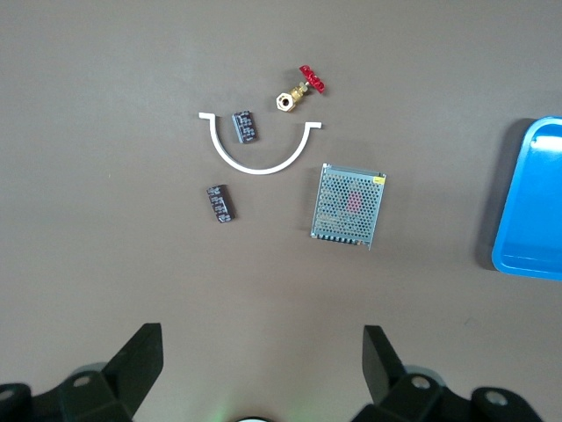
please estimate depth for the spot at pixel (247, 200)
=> 596 millimetres
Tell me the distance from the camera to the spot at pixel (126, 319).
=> 653 millimetres
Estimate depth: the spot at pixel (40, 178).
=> 597 millimetres
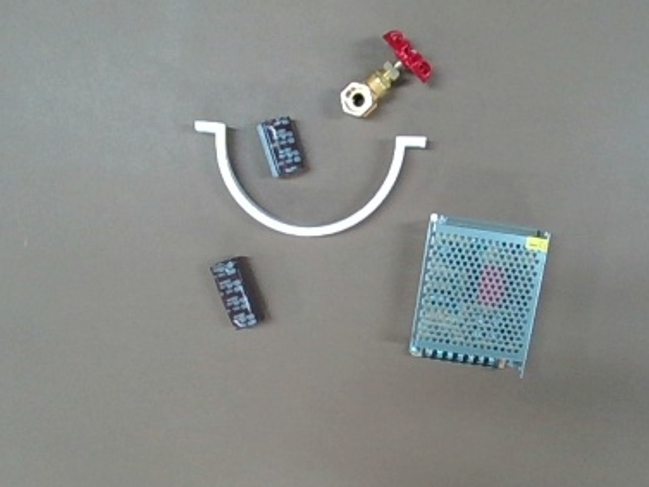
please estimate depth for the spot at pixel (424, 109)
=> 590 millimetres
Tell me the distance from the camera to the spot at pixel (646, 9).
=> 568 millimetres
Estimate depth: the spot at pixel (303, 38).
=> 593 millimetres
